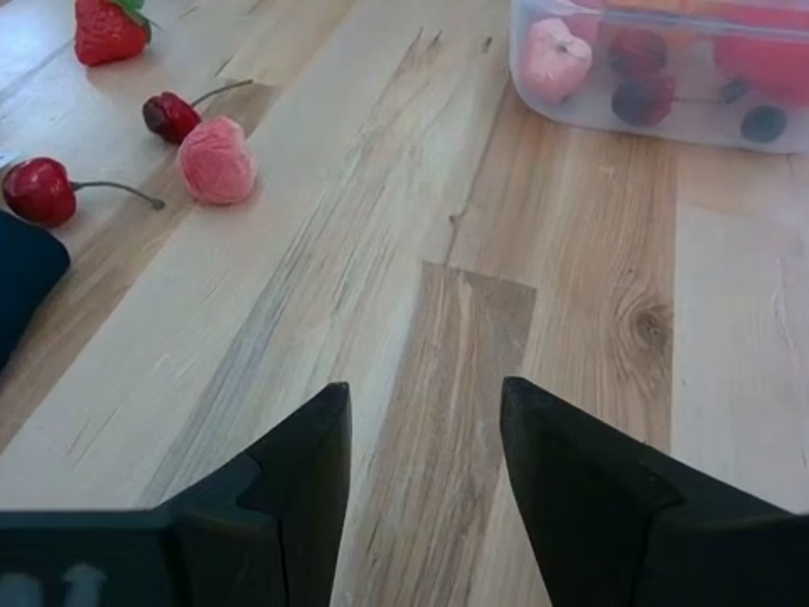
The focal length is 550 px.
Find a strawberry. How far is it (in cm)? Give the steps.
Pixel: (115, 41)
Edge pixels: (76, 32), (150, 32)
Size in pixels = 150 − 76 = 74 px
True size ≈ 3.4 cm
Depth = focal length × true size ÷ size in pixels = 550 × 3.4 ÷ 74 = 25.3 cm
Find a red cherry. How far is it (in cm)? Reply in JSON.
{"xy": [39, 188], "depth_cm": 19.1}
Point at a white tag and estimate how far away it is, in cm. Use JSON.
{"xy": [2, 159], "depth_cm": 21.4}
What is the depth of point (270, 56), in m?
0.278
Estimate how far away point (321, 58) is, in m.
0.276
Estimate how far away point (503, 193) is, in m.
0.213
